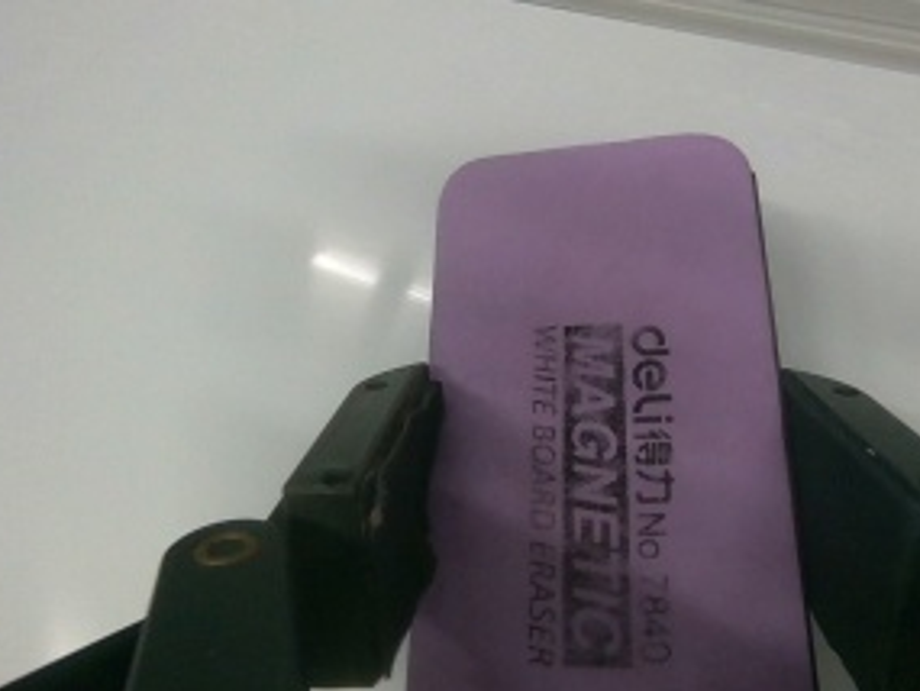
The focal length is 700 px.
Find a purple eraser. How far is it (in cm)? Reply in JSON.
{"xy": [611, 657], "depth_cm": 7.9}
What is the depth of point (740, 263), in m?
0.094
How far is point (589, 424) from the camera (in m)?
0.088
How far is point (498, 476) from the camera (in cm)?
8.8
